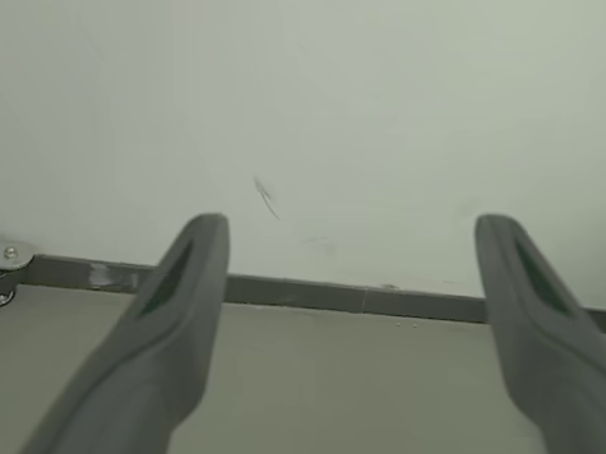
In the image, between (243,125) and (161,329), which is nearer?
(161,329)

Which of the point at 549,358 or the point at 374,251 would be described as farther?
the point at 374,251

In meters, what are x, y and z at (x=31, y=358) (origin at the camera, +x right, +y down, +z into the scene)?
(-0.322, 0.157, 0.778)

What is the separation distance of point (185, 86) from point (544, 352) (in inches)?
28.37

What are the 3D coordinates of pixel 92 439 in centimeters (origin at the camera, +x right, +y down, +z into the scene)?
(-2.3, 2.3, 7.1)

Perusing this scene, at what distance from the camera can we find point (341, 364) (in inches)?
33.40

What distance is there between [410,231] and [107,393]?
2.656 ft

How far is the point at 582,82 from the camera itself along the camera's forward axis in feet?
2.449

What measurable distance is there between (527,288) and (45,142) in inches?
31.14

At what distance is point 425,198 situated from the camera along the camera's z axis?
838 mm

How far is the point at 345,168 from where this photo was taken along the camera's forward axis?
813 mm

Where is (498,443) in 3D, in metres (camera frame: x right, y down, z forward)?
(0.248, 0.275, 0.779)

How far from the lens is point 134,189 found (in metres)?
0.823

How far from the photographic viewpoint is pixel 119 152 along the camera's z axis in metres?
0.795

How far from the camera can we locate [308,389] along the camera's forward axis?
0.804 m

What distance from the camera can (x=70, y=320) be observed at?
0.839 meters

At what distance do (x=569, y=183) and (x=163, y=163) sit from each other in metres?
0.547

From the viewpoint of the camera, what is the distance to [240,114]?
0.770 m

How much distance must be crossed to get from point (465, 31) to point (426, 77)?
0.071 meters

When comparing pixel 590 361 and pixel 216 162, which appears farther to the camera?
pixel 216 162

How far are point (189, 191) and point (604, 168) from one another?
56.3 cm
